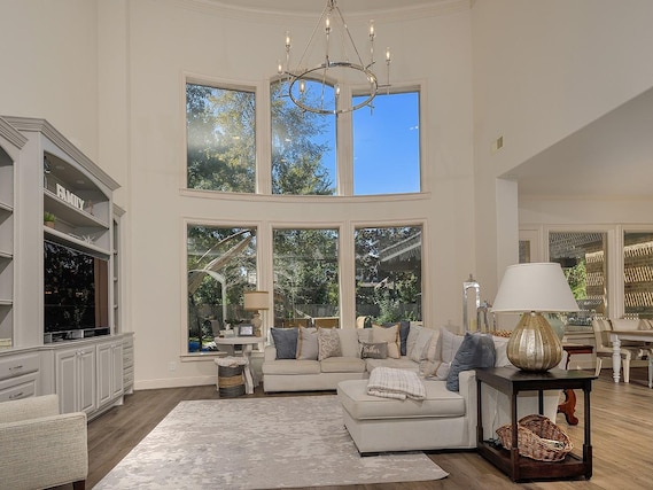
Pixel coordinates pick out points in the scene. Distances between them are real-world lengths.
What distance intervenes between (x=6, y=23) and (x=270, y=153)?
3789 millimetres

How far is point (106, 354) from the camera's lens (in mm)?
5485

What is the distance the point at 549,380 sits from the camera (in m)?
3.45

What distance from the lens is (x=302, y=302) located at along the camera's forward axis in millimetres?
8009

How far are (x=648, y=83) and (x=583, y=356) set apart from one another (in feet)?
18.0

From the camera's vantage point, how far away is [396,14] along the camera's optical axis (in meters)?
8.09

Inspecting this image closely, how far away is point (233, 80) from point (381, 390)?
5.52 metres

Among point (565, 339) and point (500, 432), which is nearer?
point (500, 432)

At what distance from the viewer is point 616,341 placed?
7.45 m

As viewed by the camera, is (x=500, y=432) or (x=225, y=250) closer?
(x=500, y=432)

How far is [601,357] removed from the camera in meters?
7.84

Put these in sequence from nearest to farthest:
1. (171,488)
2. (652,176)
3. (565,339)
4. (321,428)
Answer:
1. (171,488)
2. (321,428)
3. (652,176)
4. (565,339)

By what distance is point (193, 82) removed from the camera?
303 inches

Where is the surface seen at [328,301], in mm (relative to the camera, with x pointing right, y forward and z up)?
(32, 8066, -857)

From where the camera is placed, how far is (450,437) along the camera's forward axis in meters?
3.98

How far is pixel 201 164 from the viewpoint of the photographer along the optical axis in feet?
25.3

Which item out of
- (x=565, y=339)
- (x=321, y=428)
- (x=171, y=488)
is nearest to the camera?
(x=171, y=488)

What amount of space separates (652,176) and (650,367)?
2.55 m

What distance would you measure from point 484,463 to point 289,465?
4.52 ft

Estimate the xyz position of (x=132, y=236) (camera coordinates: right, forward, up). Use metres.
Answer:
(-2.65, 7.16, 0.11)

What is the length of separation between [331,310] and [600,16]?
5069 millimetres

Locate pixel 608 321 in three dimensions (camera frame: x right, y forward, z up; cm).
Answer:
(417, 794, -114)

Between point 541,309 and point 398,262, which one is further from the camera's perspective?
point 398,262
